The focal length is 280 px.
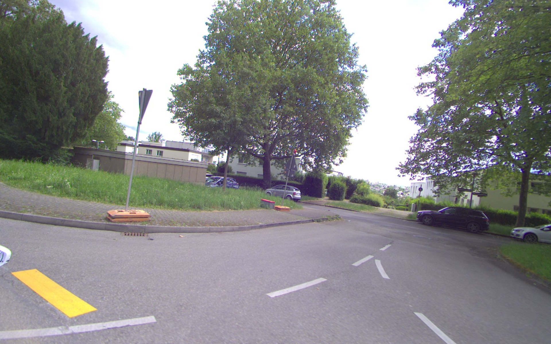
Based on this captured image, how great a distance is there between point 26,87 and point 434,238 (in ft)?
71.0

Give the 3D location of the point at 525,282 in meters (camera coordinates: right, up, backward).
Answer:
(5.96, -2.38, -6.79)

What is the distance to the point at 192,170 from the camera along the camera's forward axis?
63.5ft

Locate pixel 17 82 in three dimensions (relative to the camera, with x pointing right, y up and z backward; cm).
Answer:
(-1342, 488, -1468)

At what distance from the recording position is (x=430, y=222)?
21.2 m

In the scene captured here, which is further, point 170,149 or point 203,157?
point 203,157

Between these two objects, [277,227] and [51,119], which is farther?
[51,119]

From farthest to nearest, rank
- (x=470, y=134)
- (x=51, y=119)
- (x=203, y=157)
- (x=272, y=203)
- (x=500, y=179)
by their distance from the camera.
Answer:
(x=203, y=157) > (x=500, y=179) > (x=470, y=134) > (x=51, y=119) > (x=272, y=203)

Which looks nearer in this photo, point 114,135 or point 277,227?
point 277,227

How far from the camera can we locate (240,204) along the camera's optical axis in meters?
12.1

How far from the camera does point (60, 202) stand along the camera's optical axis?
288 inches

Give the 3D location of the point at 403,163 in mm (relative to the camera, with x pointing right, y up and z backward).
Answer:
(12039, 1507, -27001)

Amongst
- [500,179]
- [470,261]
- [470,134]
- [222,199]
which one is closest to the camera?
[470,261]

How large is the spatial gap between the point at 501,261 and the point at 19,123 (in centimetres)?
2283

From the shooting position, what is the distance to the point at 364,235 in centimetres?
1082

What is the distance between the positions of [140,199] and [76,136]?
10690 mm

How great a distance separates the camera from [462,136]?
63.3 feet

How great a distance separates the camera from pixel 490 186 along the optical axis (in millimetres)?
29166

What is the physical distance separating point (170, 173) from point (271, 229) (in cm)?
1105

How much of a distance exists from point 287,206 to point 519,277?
10.2 meters

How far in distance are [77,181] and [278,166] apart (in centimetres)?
3001

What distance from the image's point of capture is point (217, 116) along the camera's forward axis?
44.3 feet

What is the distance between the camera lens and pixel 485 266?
8169 mm
